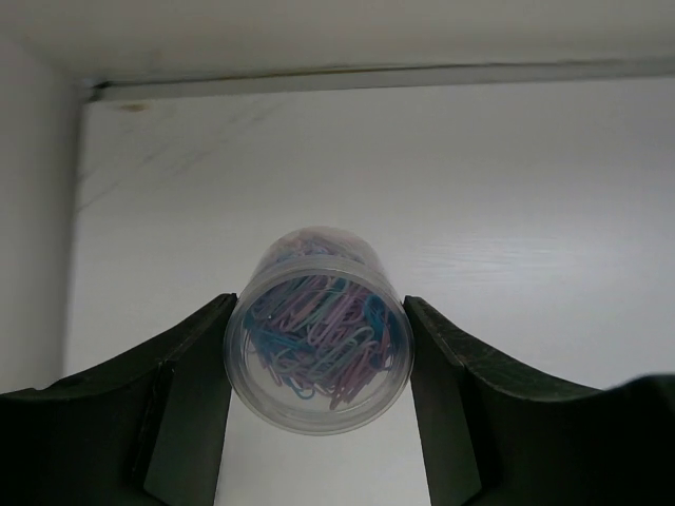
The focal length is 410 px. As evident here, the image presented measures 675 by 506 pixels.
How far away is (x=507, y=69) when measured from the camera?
1.467 ft

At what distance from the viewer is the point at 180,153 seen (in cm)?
45.1

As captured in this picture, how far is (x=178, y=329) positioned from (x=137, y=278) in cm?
36.8

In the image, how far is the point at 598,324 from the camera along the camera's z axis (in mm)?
399

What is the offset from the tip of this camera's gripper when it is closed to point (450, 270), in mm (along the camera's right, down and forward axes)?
(117, -5, 266)

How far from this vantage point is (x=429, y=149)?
1.429 feet

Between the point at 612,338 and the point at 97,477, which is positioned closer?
the point at 97,477

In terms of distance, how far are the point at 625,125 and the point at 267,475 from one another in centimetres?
50.9

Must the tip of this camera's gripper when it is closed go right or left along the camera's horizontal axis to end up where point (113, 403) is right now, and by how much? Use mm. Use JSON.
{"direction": "left", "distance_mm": 30}

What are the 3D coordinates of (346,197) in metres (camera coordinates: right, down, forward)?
(0.006, -0.064, 0.433)

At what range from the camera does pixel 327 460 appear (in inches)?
15.59

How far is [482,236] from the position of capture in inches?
16.48

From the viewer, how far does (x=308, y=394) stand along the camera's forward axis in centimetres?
13.2

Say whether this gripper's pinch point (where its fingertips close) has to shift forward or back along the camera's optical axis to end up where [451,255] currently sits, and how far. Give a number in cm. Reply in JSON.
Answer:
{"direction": "forward", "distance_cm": 26.8}

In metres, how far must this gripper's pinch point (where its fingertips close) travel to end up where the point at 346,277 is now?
0.026

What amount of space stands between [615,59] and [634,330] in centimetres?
29.0

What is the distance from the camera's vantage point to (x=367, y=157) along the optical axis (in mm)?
438

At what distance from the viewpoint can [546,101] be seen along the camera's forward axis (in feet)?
1.430

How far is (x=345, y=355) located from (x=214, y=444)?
45 millimetres

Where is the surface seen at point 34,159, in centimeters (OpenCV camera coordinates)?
(-34.0, -11.0, 45.3)

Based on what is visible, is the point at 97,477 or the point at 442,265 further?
the point at 442,265

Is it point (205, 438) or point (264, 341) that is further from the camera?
point (264, 341)

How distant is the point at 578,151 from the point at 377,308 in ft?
1.312

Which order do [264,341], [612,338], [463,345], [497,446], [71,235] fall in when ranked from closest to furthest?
[497,446] < [463,345] < [264,341] < [612,338] < [71,235]

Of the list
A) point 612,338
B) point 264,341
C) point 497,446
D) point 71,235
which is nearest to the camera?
point 497,446

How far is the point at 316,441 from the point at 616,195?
38.9cm

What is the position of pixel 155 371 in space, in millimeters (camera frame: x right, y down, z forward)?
(-36, 22, 81)
